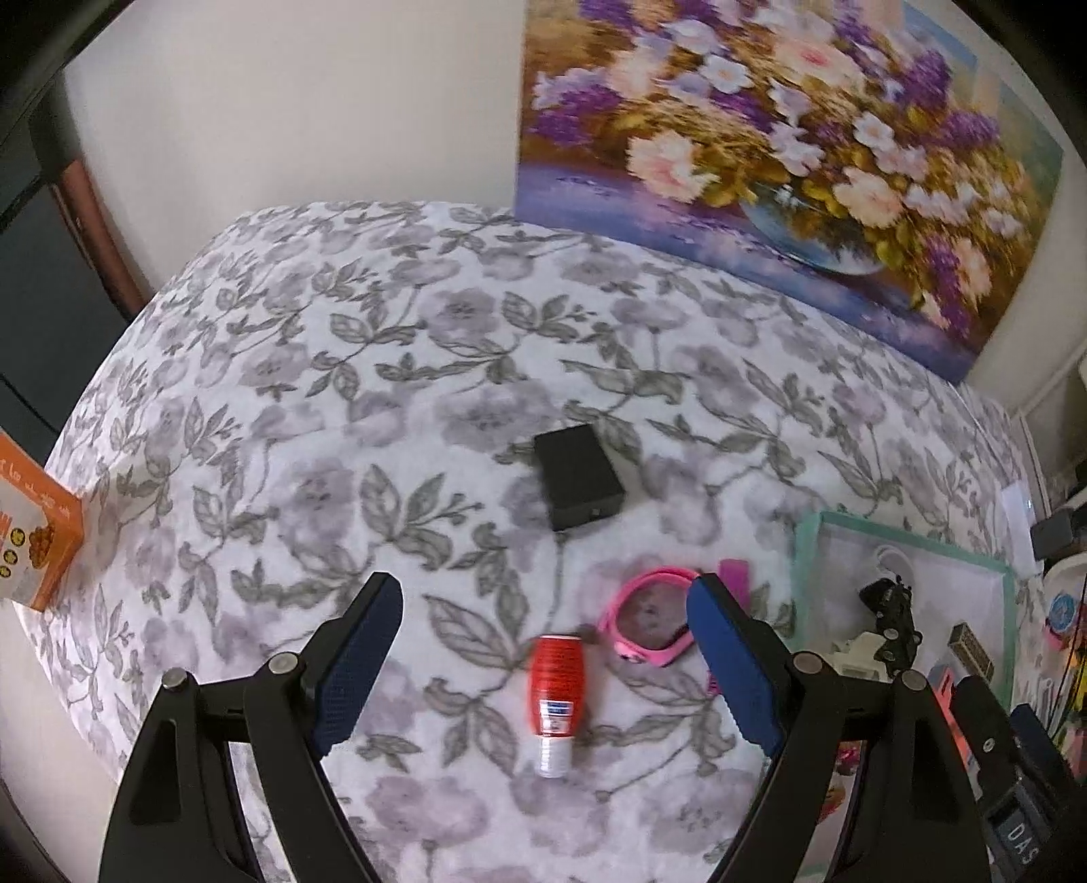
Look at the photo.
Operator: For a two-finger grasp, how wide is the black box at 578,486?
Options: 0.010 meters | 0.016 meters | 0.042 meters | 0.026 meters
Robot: 0.042 meters
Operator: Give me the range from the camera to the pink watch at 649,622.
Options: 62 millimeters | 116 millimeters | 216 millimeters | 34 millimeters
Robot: 216 millimeters
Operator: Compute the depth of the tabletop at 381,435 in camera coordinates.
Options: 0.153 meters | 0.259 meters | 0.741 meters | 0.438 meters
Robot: 0.259 meters
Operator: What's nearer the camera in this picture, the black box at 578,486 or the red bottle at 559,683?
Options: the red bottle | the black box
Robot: the red bottle
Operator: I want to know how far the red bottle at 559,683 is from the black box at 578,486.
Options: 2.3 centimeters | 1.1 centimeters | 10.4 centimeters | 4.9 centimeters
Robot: 10.4 centimeters
